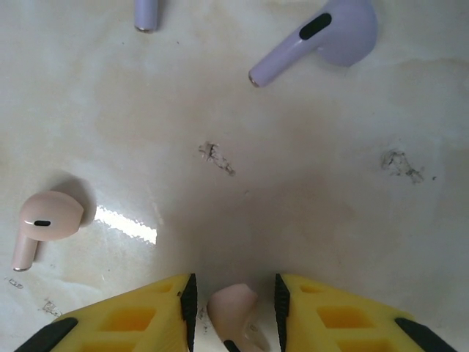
Which of the lilac stem at 146,15 or the pink earbud at 234,312 leaves more empty space between itself and the top of the image?
=> the pink earbud
If the lilac earbud at 330,34 gets towed away from the middle of the image, which side goes last, left or right?
=> left
If the robot exchanged the positions of the pink earbud at 234,312 and the lilac stem at 146,15, would the pink earbud at 234,312 appear on the left or right of the lilac stem at 146,15?
=> left
If a gripper meant to grasp the leftmost of the pink earbud at 234,312 or the lilac stem at 146,15 in the image slipped onto the other one, which did it end up grasping?
=> the pink earbud
